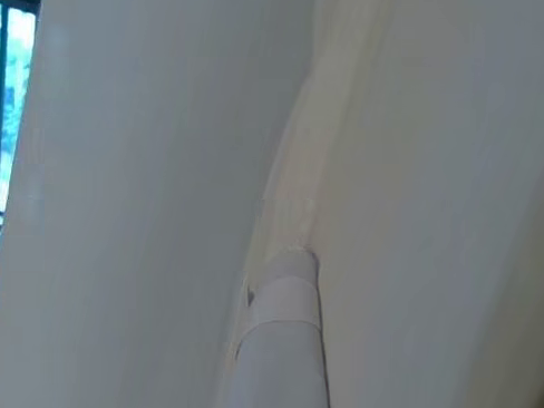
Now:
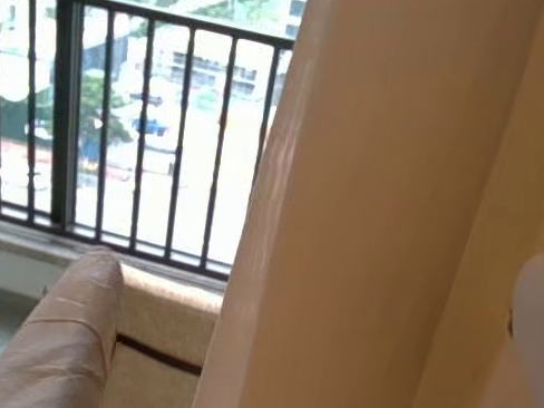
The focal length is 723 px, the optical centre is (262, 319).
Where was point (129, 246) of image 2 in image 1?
hidden
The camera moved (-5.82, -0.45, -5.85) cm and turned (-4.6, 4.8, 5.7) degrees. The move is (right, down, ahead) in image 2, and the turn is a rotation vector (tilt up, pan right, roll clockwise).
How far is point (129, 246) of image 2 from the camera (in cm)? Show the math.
Match in image 1: hidden, so can't triangulate
Depth by eye ≈ 237.3 cm
